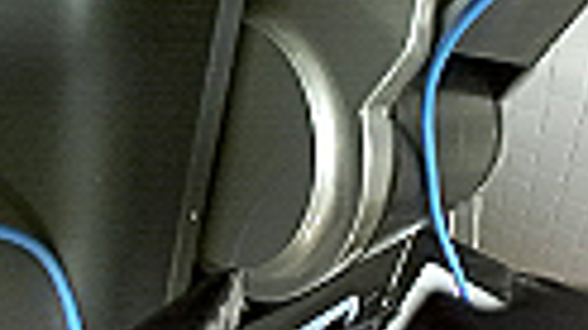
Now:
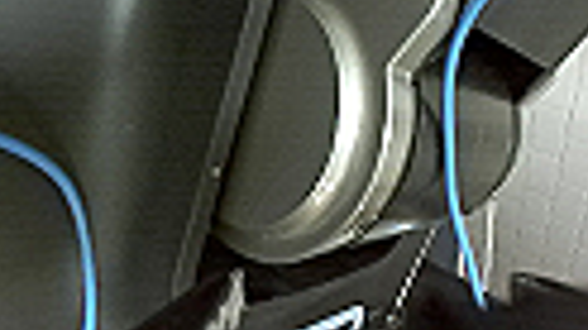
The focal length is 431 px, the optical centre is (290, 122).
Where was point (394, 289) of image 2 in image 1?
[387, 273]
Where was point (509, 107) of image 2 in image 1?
[490, 102]
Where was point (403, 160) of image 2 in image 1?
[386, 193]
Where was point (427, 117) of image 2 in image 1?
[407, 143]
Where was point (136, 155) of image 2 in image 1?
[109, 205]
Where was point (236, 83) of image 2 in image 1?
[207, 121]
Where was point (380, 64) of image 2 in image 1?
[355, 104]
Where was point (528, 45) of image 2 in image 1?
[507, 51]
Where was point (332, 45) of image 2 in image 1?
[303, 84]
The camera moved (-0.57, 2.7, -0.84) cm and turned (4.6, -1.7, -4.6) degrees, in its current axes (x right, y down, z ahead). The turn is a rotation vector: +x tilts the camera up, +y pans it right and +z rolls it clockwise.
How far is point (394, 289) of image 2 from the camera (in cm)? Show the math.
Match in image 1: (387, 273)
Lens distortion: small
With the camera's turn undone = (387, 273) rotated by (-4.6, 1.7, 4.6) degrees = (390, 322)
Parallax in y = 322 − 289 = 33 px
Pixels from centre = 322 − 122 = 200 px
Depth = (focal length × move down − pixels from centre × move ahead) ÷ parallax = (431 × 2.7 − 200 × (-0.84)) ÷ 33 = (1163.7 − (-168)) ÷ 33 = 1331.7 ÷ 33 = 40.4 cm
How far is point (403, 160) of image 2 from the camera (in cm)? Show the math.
Match in image 1: (386, 193)
Lens distortion: small
With the camera's turn undone = (386, 193) rotated by (-4.6, 1.7, 4.6) degrees = (394, 238)
Parallax in y = 238 − 160 = 78 px
Pixels from centre = 238 − 122 = 116 px
Depth = (focal length × move down − pixels from centre × move ahead) ÷ parallax = (431 × 2.7 − 116 × (-0.84)) ÷ 78 = (1163.7 − (-97.44)) ÷ 78 = 1261.14 ÷ 78 = 16.2 cm
